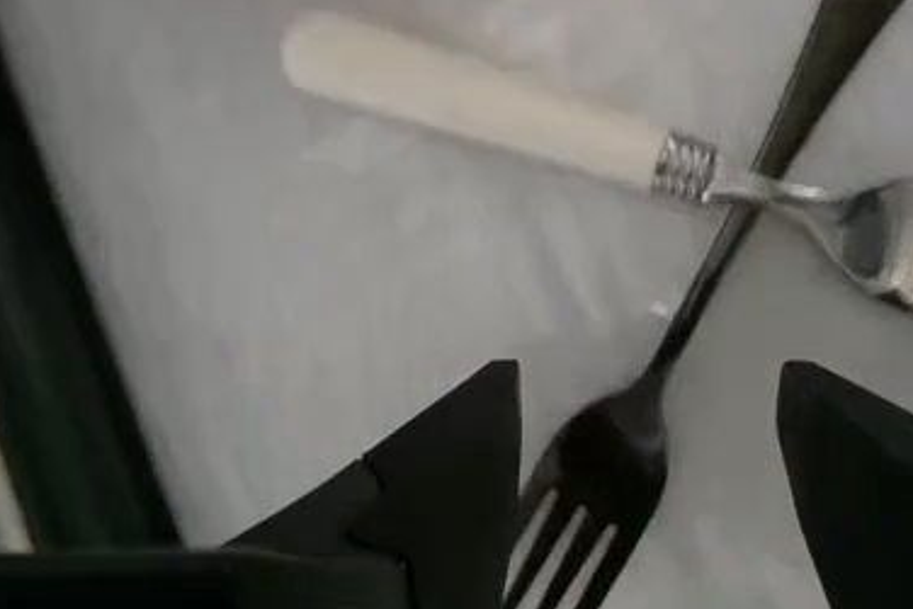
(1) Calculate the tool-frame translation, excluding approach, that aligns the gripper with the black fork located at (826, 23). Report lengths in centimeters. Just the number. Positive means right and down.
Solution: +3.5, -4.7
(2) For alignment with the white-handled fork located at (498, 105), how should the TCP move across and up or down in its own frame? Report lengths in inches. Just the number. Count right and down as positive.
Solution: -1.0, -1.3
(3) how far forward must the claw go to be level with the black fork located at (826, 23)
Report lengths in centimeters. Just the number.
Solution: 5.1
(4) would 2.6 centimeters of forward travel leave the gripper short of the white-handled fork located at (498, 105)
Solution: Yes.
